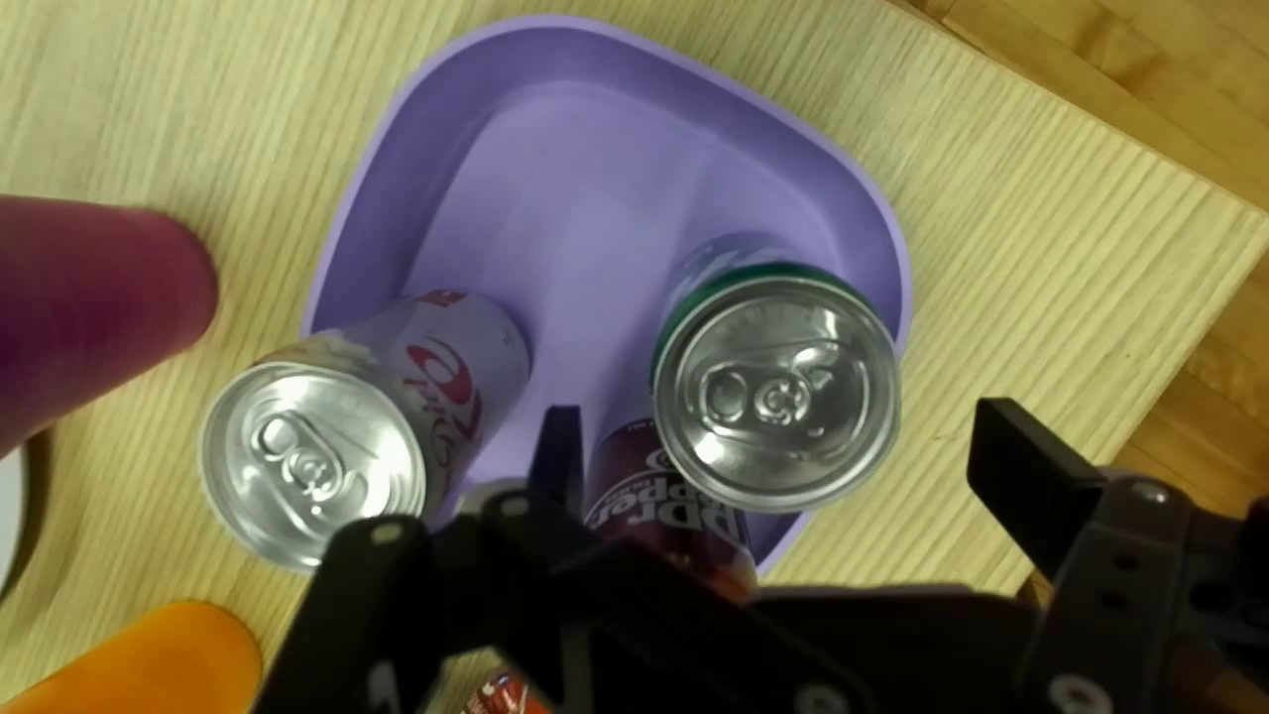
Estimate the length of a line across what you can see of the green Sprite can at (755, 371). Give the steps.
Physical size ≈ 5.3 cm
Edges: (652, 368), (898, 377)
Apparent size = √((898 - 652)² + (377 - 368)²) = 246 px
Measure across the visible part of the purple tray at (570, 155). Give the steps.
Physical size ≈ 18.0 cm
Edges: (303, 321), (829, 142)
Apparent size = √((829 - 303)² + (321 - 142)²) = 556 px
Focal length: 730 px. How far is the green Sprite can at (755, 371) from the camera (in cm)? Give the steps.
Distance from the camera = focal length × physical size / apparent size = 730 × 5.3 / 246 = 15.7 cm
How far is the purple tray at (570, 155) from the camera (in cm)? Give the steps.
Distance from the camera = focal length × physical size / apparent size = 730 × 18.0 / 556 = 23.6 cm
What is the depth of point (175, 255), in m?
0.25
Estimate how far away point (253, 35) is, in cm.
25.3
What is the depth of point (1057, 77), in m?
0.95
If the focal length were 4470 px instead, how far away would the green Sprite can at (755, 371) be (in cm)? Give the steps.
Distance from the camera = focal length × physical size / apparent size = 4470 × 5.3 / 246 = 96.3 cm
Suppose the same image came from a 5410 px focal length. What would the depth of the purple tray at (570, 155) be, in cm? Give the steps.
Distance from the camera = focal length × physical size / apparent size = 5410 × 18.0 / 556 = 175.1 cm
